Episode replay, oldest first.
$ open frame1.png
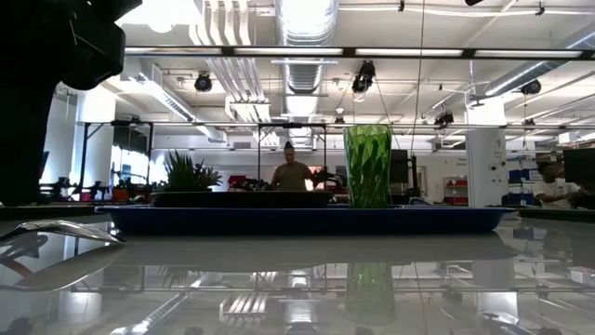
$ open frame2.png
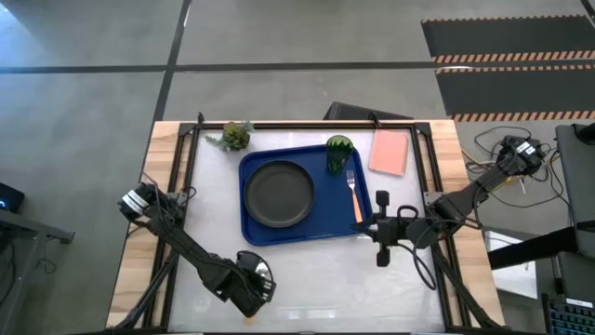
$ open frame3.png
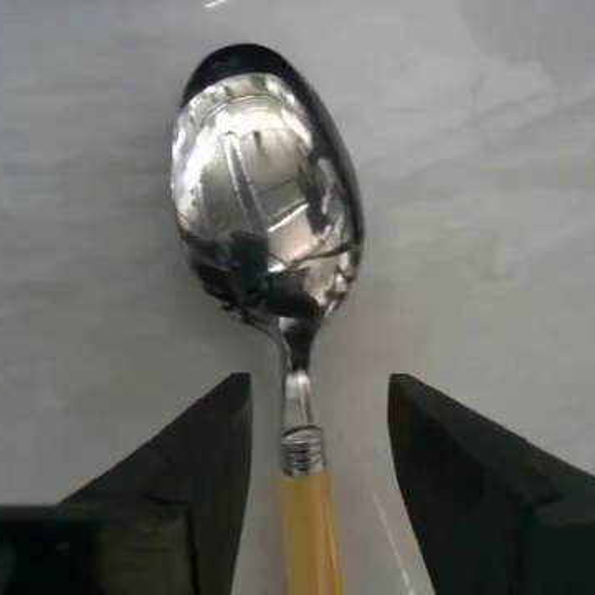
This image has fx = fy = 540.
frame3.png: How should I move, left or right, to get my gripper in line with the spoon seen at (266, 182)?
left
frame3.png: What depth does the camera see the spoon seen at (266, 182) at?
9.2 centimeters
